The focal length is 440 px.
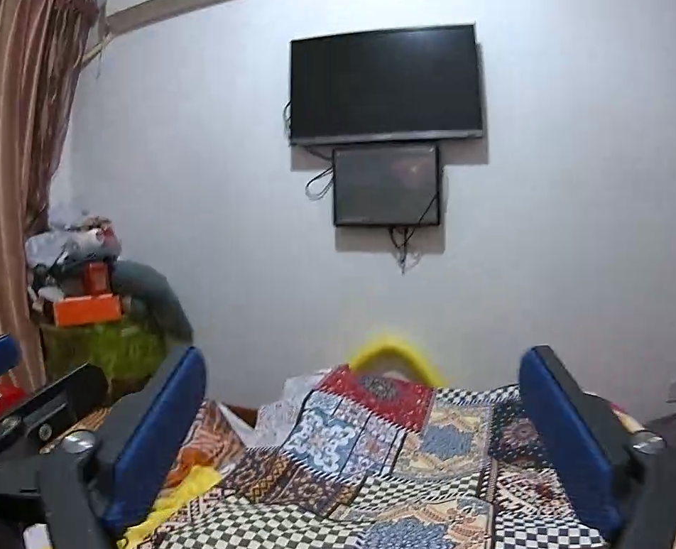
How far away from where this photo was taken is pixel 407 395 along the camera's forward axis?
1.01 metres

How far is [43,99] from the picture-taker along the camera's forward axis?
5.757ft

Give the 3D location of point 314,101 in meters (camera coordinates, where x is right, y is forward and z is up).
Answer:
(-0.092, 1.574, 0.651)

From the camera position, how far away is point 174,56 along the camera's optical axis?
5.887 ft

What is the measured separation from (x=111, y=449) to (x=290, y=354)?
176.5cm

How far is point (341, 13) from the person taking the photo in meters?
1.56

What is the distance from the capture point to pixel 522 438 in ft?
2.67

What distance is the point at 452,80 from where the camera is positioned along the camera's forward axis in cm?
143.1

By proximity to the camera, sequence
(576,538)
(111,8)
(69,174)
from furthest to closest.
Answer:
(69,174), (111,8), (576,538)

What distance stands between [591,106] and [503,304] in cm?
83.1

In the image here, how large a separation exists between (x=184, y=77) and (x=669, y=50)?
7.011 feet

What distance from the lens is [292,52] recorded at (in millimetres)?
1569

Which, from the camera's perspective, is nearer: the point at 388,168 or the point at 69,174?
the point at 388,168

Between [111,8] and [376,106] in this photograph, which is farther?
[111,8]

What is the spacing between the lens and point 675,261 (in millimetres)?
1340

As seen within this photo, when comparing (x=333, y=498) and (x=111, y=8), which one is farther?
(x=111, y=8)

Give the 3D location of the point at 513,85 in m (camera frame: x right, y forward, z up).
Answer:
(0.650, 1.430, 0.694)

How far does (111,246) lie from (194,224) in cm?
39.0

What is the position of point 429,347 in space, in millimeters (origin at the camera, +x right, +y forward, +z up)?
(349, 1659, -286)

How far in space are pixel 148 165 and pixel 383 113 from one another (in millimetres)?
1137

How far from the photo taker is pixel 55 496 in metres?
0.07

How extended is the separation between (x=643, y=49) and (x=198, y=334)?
2.27 meters

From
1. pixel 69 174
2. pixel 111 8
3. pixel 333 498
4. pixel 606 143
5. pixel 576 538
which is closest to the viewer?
pixel 576 538
